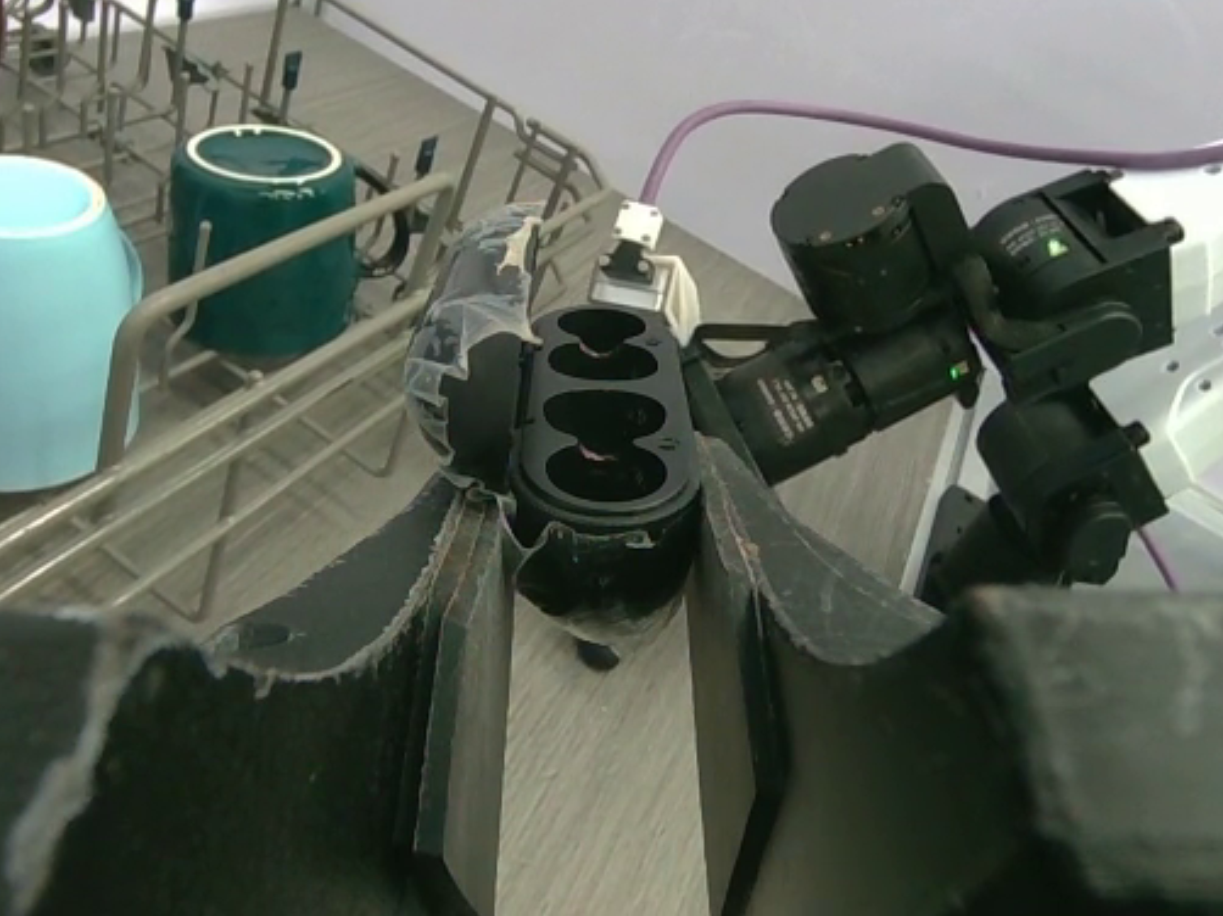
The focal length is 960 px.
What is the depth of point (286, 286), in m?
0.438
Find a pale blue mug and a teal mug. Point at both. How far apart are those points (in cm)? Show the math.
Pale blue mug: at (15, 283), depth ~ 31.0 cm
Teal mug: at (254, 181), depth ~ 41.1 cm
Gap in the image plane ~ 6.4 cm
Depth gap = 41.1 - 31.0 = 10.1 cm
Total distance = sqrt(gap in the image plane**2 + depth gap**2) = sqrt(6.4**2 + 10.1**2) = 12.0 cm
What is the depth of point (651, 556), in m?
0.109
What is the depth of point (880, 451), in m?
0.666
